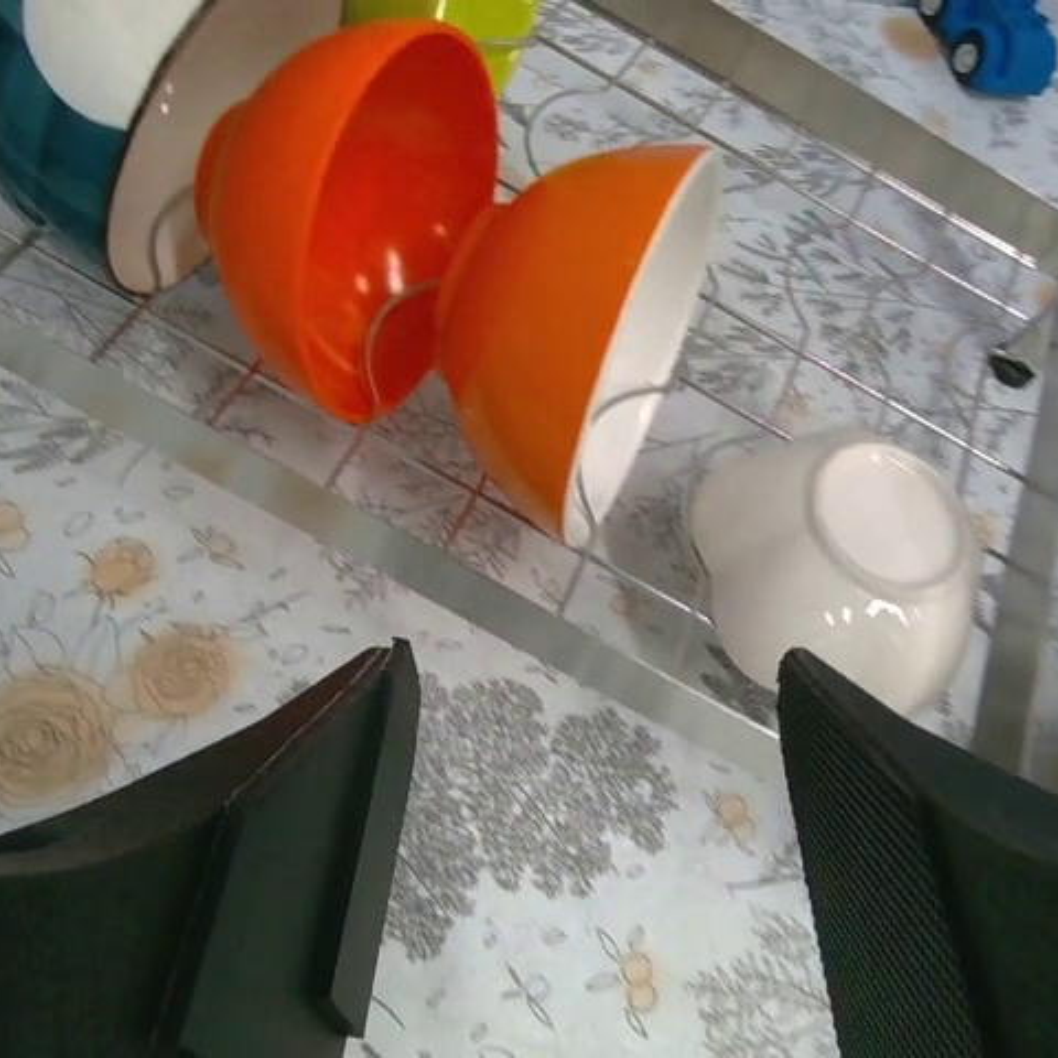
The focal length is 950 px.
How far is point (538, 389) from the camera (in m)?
0.226
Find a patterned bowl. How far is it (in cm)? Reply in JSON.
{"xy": [95, 78], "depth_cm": 21.6}
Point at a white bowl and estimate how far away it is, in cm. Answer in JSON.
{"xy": [829, 519], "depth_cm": 27.1}
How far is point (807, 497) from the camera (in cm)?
27.2
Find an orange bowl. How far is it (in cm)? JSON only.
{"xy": [576, 270], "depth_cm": 22.0}
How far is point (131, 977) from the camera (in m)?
0.062
